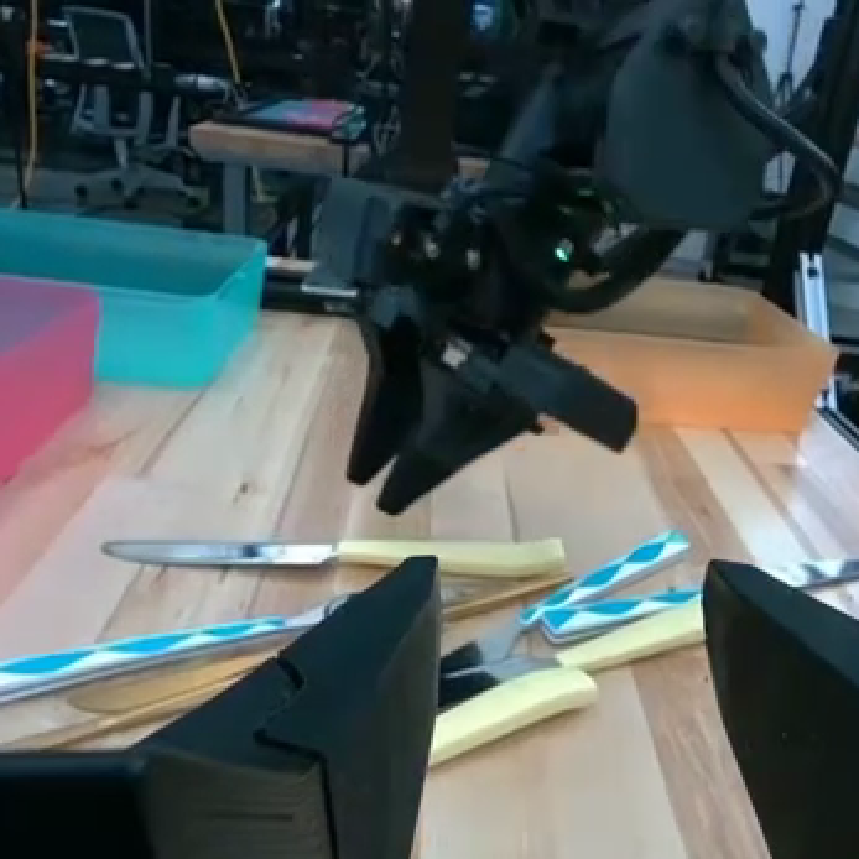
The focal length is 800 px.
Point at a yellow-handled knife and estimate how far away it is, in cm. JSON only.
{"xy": [471, 558], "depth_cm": 38.5}
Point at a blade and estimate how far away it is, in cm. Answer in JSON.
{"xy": [169, 553], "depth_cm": 36.7}
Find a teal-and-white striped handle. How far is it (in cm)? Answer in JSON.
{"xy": [570, 622], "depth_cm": 34.5}
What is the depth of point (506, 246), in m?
0.302
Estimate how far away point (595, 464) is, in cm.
51.1
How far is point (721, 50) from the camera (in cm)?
25.0
